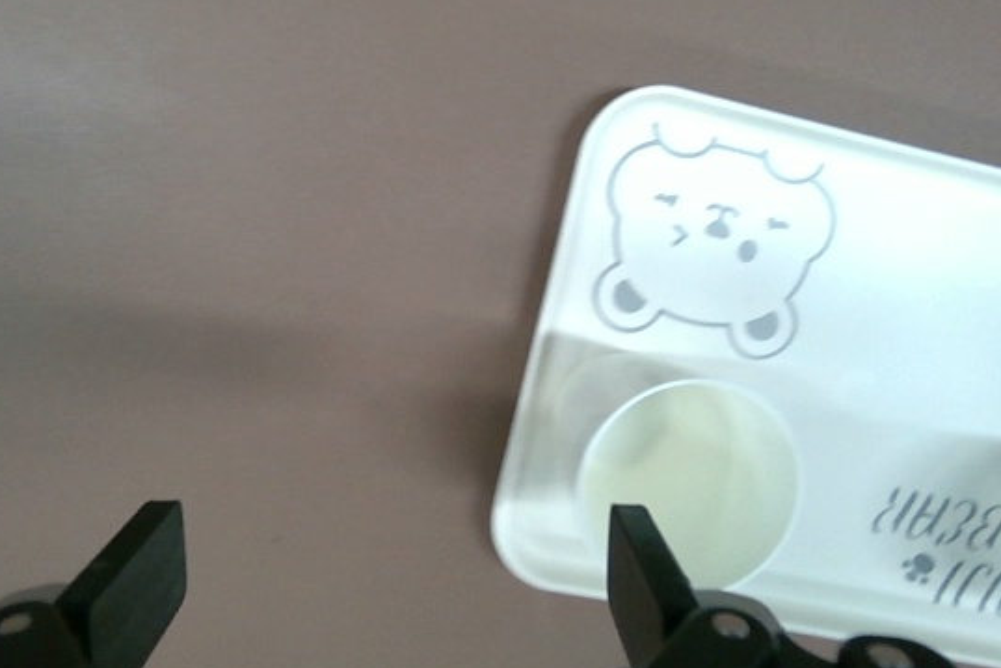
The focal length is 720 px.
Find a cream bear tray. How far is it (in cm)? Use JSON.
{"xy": [780, 354], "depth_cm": 31.9}
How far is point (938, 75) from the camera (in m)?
0.311
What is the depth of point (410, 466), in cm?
31.5
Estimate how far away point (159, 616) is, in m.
0.140
